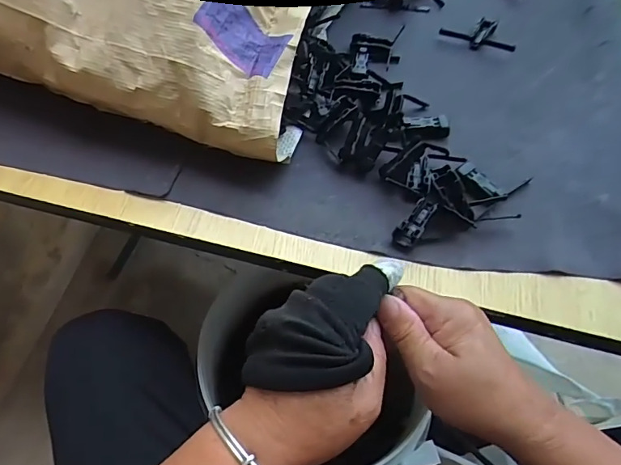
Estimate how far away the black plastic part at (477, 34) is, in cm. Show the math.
Opposite edges: (438, 31), (515, 48)
Physical size: about 9.3 cm
Size in the image = sqrt((515 - 438)^2 + (48 - 31)^2) = 79 px
Focal length: about 450 px
Depth = focal length * physical size / size in the image = 450 * 9.3 / 79 = 53.0 cm
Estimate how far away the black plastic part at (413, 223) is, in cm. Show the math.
Opposite edges: (435, 201), (397, 246)
Physical size: about 5.1 cm
Size in the image = sqrt((435 - 397)^2 + (246 - 201)^2) = 59 px
Depth = focal length * physical size / size in the image = 450 * 5.1 / 59 = 38.9 cm
